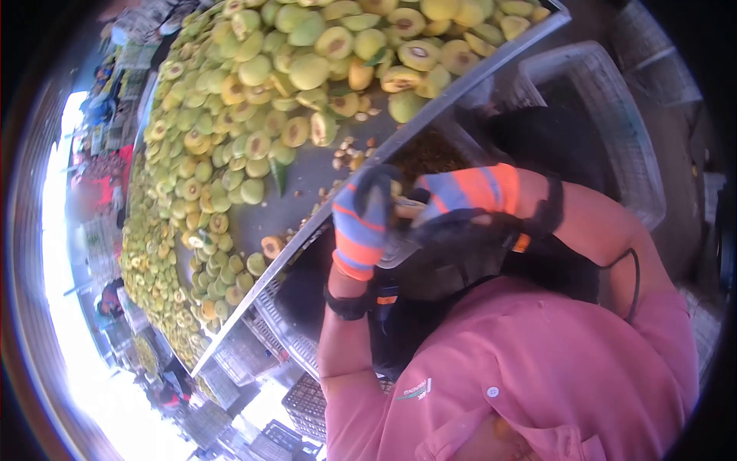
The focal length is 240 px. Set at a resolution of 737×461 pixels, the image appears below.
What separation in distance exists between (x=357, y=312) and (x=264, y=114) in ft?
1.364

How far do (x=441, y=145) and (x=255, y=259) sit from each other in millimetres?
591

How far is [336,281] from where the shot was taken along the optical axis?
1.013 feet

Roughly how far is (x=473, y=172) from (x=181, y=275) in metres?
1.176

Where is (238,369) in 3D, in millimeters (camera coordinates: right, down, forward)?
(-900, 828, 1213)

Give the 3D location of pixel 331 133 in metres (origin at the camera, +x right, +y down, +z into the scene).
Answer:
(-0.072, -0.185, 0.359)

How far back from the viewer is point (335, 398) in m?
0.295

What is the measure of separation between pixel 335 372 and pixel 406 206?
27.7cm

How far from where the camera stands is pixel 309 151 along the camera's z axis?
1.391 feet

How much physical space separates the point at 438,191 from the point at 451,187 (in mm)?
15

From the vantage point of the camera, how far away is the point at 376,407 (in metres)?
0.259

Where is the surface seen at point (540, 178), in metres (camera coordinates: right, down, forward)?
(0.183, -0.072, 0.206)

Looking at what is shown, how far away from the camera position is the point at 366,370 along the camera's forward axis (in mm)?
358

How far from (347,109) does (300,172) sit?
16.1cm

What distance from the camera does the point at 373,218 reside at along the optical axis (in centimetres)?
25.2

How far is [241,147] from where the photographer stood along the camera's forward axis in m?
0.417

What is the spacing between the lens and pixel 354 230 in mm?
260

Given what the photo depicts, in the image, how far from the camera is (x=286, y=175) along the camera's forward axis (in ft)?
1.462
